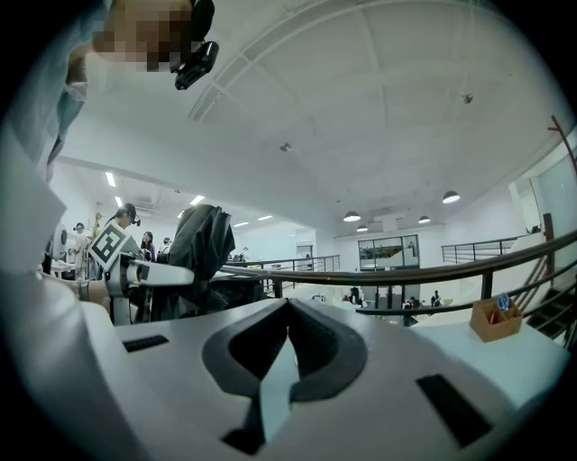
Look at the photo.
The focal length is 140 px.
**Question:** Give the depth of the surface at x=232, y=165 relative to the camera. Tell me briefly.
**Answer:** 2.39 metres or so.

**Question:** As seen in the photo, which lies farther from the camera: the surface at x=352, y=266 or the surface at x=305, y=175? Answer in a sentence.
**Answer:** My answer is the surface at x=352, y=266.

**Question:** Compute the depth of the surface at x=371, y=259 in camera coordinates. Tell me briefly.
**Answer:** Around 6.34 metres.

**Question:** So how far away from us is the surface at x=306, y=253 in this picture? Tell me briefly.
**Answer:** About 5.88 metres.

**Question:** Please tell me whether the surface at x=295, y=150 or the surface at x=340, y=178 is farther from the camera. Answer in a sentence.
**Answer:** My answer is the surface at x=340, y=178.

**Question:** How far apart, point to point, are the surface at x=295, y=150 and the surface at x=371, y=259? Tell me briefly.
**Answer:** approx 6.31 metres

